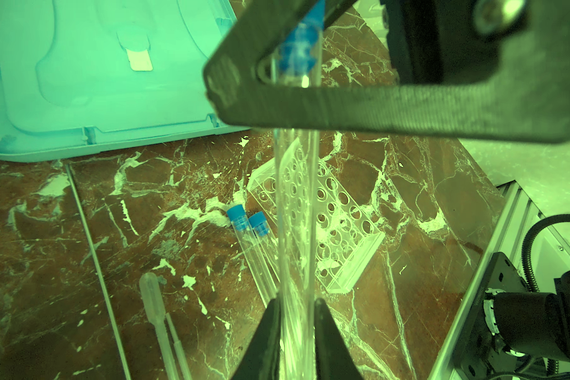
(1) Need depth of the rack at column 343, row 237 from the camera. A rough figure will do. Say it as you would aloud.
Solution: twenty-five centimetres
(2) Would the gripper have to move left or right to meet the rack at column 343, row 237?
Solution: right
